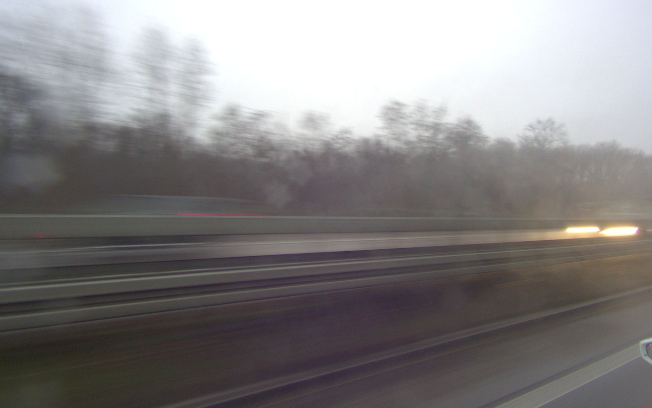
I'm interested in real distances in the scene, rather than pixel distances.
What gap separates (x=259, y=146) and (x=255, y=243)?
31302 millimetres

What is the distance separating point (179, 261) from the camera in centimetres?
370

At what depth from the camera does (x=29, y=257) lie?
2.82 meters

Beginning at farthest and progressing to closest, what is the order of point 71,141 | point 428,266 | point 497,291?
point 71,141
point 497,291
point 428,266

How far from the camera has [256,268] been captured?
3.60 meters

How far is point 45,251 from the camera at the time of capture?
2795 millimetres

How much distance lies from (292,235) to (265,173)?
103 ft

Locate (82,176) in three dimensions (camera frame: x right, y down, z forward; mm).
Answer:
(-2102, -230, 2934)

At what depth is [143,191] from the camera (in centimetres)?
316

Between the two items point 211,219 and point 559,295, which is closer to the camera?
point 211,219

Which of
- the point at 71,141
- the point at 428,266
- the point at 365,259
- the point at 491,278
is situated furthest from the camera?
the point at 71,141

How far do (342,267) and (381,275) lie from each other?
578 mm

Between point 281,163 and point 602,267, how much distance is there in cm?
3465

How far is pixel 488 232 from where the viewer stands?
5.56 m

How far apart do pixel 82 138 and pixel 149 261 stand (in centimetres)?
2981

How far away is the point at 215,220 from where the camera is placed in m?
3.43

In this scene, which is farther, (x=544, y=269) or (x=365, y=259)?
(x=544, y=269)

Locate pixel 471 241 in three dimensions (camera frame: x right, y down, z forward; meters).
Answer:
(2.44, 0.61, 5.70)

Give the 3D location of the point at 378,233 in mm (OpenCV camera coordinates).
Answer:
(707, 383, 4571)

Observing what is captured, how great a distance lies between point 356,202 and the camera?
127 feet

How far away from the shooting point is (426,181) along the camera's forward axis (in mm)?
48732

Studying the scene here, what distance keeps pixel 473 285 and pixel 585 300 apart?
72.0 inches

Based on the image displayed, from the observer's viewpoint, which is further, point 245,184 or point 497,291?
point 245,184
